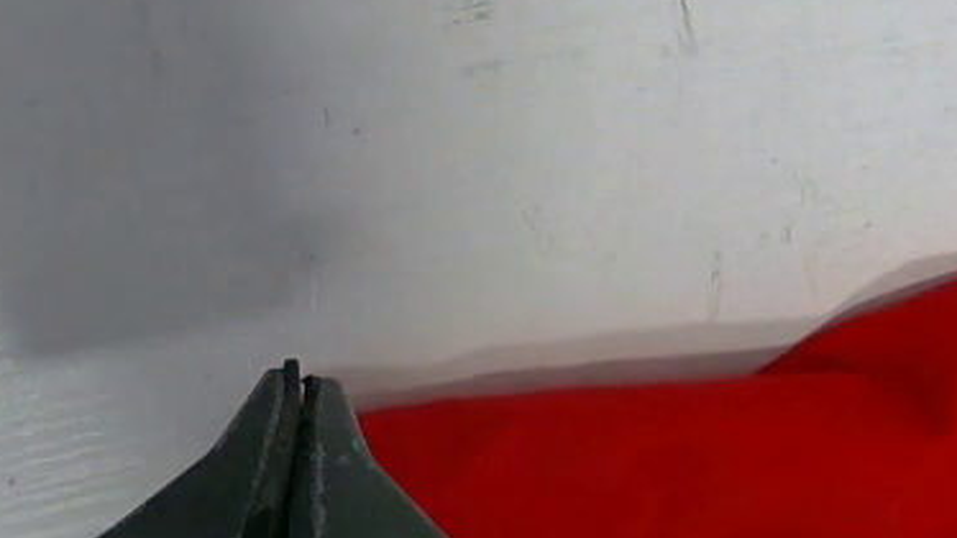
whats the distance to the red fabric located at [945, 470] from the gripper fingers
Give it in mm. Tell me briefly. About 158 mm.
